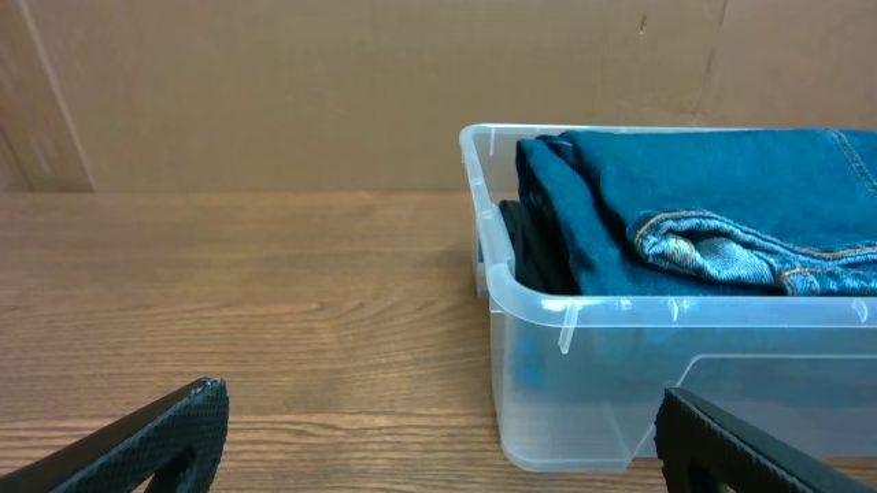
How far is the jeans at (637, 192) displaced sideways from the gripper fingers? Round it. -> 12 cm to the right
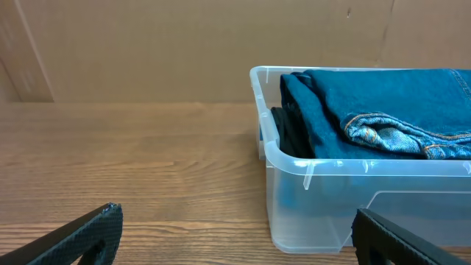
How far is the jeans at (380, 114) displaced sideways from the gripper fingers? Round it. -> 15 cm to the right
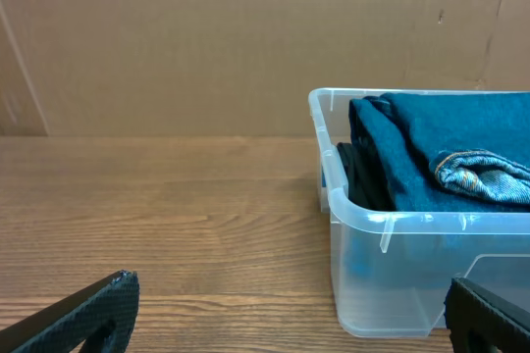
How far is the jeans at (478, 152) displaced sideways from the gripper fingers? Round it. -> 14 cm to the right
